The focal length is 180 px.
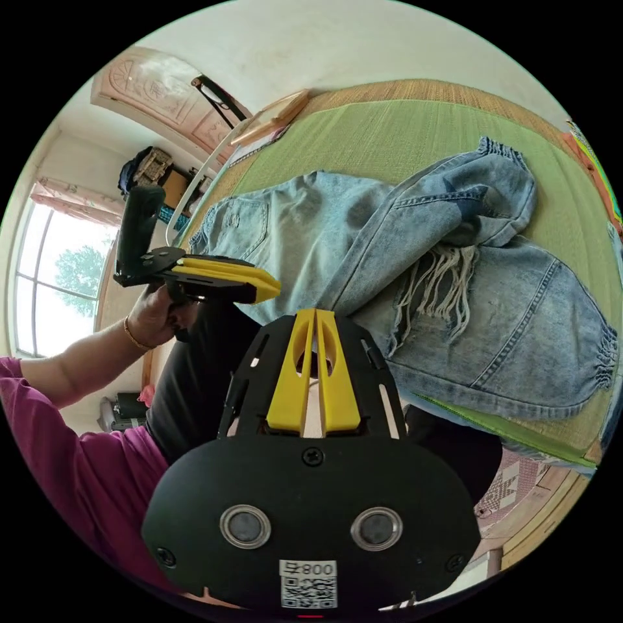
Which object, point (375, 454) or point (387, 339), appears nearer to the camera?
point (375, 454)

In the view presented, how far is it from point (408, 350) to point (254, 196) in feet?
1.47

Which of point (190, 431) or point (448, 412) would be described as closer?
point (448, 412)

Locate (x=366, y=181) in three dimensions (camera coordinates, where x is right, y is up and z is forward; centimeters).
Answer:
(8.2, 21.3, 23.4)

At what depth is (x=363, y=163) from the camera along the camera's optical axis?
0.27 meters

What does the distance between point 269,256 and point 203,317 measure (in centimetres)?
18.3

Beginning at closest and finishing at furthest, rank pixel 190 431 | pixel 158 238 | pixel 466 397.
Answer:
pixel 466 397
pixel 190 431
pixel 158 238

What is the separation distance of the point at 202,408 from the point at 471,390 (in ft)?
1.22

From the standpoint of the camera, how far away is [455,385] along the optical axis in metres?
0.14

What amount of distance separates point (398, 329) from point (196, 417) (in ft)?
1.05

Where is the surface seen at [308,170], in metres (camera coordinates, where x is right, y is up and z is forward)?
(-0.012, 0.331, 0.336)

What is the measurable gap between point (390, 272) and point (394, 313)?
4.4cm

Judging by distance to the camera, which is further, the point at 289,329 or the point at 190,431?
the point at 190,431

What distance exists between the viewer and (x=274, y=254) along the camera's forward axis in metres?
0.29

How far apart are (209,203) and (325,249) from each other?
689mm

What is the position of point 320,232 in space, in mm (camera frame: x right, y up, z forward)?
(11, 132, 266)

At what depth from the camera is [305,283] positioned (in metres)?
0.26

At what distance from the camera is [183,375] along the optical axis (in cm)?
26.2

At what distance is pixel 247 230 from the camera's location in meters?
0.36

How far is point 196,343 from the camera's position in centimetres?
30.3

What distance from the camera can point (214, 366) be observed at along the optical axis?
0.981 ft

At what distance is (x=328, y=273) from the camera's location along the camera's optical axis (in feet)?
0.79

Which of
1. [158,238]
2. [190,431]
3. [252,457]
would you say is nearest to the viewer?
[252,457]
